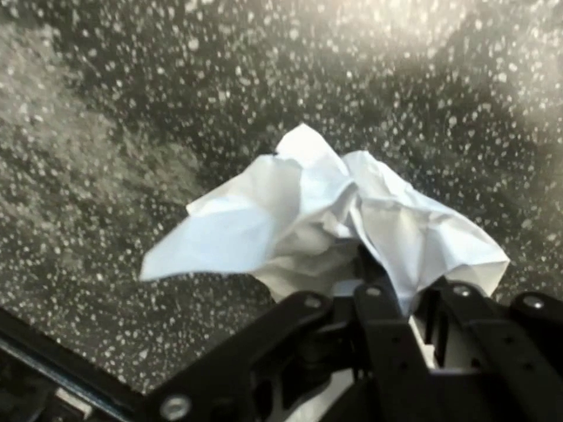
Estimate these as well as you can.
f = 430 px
From the lens, the point at (x=91, y=196) is about 19 cm away.
The z-distance from the camera to the point at (x=347, y=109) is 16 cm.
The point at (x=448, y=337) sits 12 cm from the camera.
The depth of the point at (x=441, y=120) is 16 cm.
